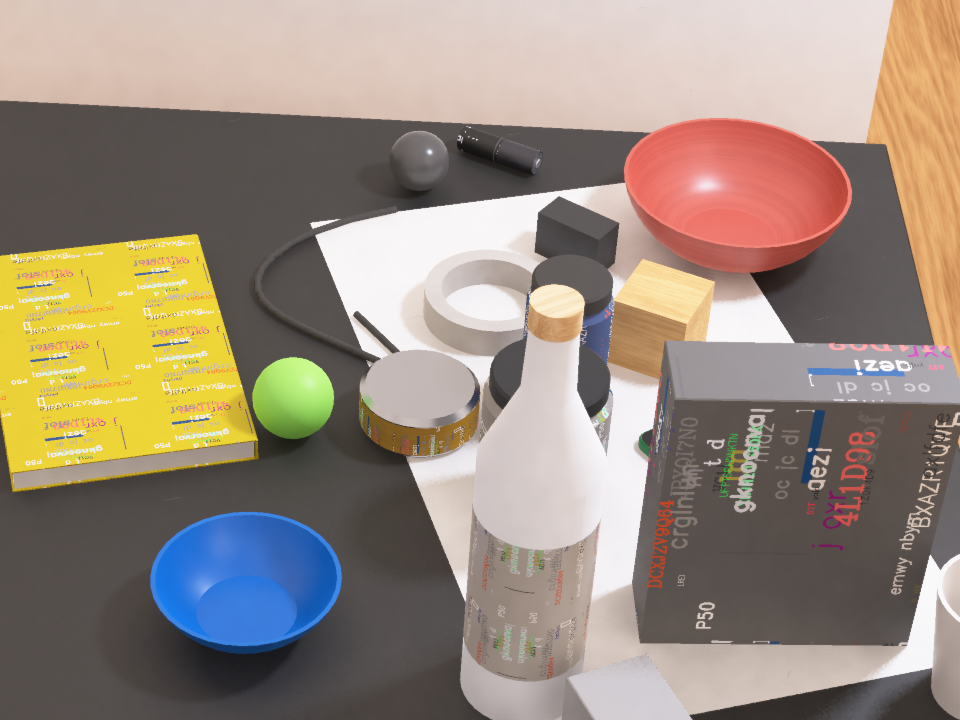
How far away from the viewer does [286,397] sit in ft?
5.11

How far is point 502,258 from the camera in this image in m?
1.73

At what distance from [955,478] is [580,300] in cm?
47.2

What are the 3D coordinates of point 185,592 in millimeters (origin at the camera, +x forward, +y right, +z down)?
(1456, -189, 149)

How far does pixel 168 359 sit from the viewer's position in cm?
162.7

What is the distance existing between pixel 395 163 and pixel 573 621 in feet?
1.88

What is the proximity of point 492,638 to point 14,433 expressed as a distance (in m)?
0.40

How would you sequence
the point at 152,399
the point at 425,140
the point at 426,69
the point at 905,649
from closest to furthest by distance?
the point at 905,649, the point at 152,399, the point at 425,140, the point at 426,69

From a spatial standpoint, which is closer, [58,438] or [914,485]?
[914,485]

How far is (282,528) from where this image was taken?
1480 mm

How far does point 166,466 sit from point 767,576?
0.42 metres

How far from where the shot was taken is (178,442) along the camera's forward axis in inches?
61.31

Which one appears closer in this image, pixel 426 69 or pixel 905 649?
pixel 905 649

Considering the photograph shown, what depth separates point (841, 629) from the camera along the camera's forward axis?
57.30 inches

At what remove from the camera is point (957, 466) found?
5.284 ft

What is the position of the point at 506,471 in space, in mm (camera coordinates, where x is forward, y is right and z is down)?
(1282, 15, 63)

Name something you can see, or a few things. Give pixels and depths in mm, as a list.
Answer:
- can (419, 403): 1577 mm
- ball (293, 398): 1556 mm

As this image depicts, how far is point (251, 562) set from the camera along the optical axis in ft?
4.86
